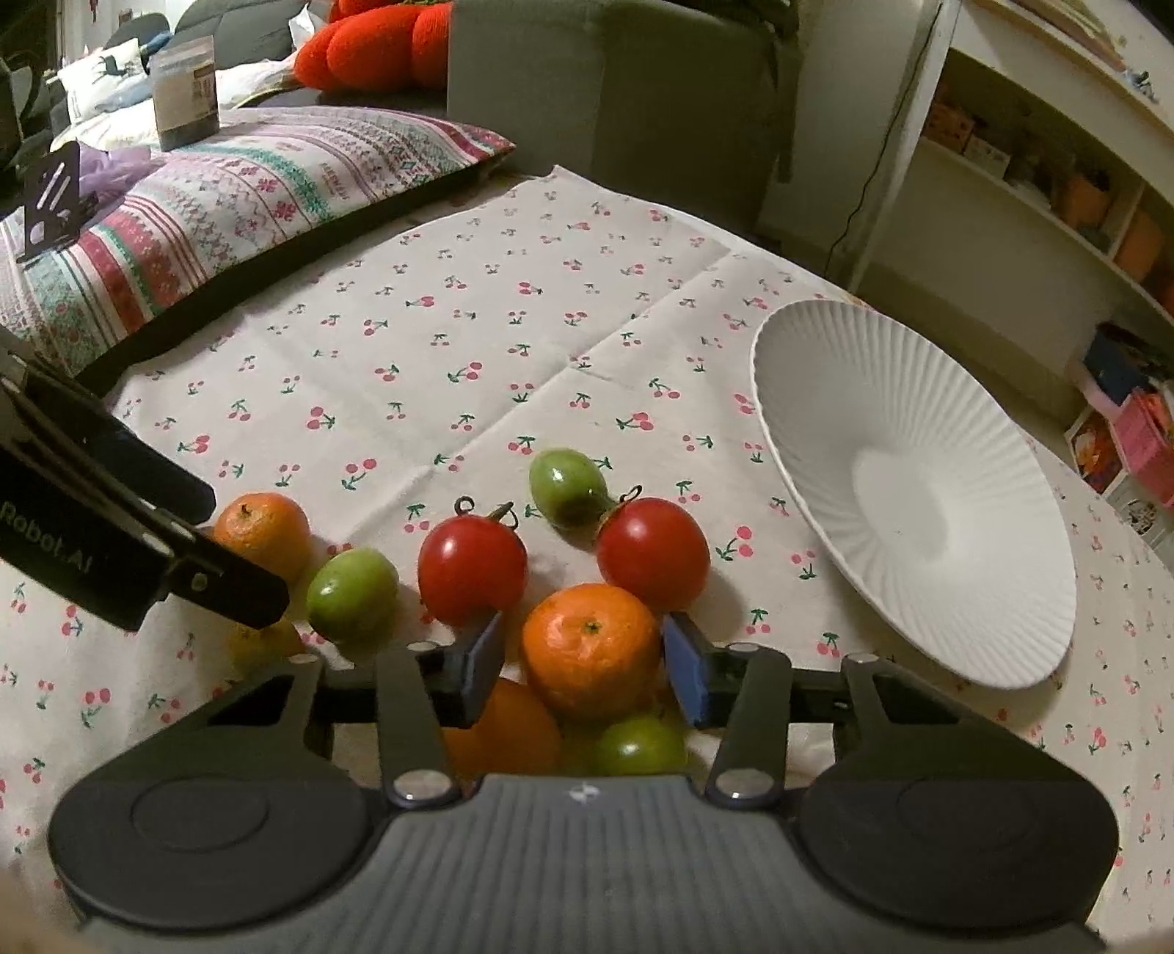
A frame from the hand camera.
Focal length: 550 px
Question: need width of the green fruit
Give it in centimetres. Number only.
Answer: 2.7

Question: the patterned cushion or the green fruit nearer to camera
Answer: green fruit

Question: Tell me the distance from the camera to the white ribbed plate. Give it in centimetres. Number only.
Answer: 24.4

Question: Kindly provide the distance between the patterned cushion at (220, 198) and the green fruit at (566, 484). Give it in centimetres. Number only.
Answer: 30.6

